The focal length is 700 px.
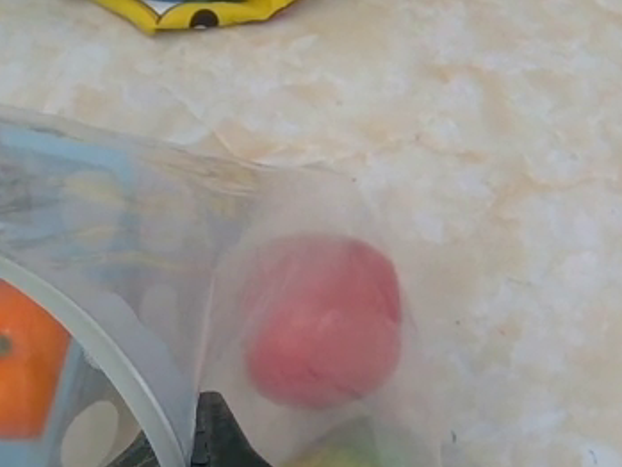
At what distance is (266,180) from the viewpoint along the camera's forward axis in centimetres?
39.9

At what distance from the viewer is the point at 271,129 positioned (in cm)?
41.5

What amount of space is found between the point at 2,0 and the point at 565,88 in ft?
1.149

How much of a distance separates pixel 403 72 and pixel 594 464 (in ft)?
0.789

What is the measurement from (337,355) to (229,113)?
159 millimetres

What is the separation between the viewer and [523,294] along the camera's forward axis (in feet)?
1.258

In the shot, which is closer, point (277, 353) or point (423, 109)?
point (277, 353)

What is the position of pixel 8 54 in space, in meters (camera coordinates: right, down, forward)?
(-0.188, -0.112, 0.425)

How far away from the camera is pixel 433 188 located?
16.00 inches

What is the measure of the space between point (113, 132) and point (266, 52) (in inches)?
4.18

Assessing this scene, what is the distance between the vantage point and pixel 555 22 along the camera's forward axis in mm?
461

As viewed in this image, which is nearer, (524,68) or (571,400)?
(571,400)

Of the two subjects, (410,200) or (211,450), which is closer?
(211,450)

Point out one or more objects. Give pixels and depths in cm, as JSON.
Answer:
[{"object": "bench", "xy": [533, 111], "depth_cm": 43.2}, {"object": "zip-top bag", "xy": [319, 289], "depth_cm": 37.0}]

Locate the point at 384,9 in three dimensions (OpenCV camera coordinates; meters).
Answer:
(0.043, -0.136, 0.456)

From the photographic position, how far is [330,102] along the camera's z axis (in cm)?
42.6

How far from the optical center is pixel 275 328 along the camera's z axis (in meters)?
0.353

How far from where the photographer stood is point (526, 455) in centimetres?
34.8
